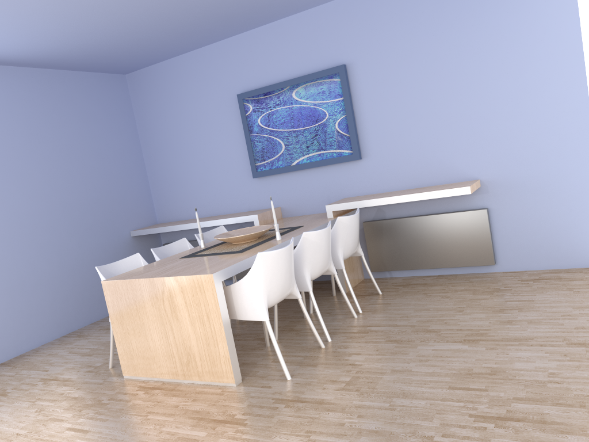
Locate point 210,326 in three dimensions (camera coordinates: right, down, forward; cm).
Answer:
(-52, 65, 314)

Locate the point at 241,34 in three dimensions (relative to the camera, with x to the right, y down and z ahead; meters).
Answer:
(-0.56, -1.95, 5.33)

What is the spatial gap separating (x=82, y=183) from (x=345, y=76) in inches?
119

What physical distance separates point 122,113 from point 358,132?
2957 millimetres

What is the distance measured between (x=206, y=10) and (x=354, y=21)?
135 cm

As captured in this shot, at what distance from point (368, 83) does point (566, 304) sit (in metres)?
2.54

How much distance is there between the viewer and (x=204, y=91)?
5688 mm

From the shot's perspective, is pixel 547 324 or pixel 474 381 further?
pixel 547 324

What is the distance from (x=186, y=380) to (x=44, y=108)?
11.2ft

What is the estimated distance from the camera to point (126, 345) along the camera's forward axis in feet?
11.7

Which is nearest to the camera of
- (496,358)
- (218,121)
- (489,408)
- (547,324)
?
(489,408)

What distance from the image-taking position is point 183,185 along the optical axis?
6.09 meters

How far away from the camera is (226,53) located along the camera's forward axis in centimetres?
545

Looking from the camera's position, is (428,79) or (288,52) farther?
(288,52)

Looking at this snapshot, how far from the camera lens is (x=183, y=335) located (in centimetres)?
328

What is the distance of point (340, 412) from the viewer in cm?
258

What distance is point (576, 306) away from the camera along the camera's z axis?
341 cm

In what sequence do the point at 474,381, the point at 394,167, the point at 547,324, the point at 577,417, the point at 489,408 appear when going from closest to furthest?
the point at 577,417 < the point at 489,408 < the point at 474,381 < the point at 547,324 < the point at 394,167

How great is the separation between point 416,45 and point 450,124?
29.8 inches

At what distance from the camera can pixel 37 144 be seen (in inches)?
201

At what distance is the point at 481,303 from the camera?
381 centimetres

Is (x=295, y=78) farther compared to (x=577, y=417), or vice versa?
(x=295, y=78)

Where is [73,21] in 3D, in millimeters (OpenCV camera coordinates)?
(-1756, -1586, 4060)
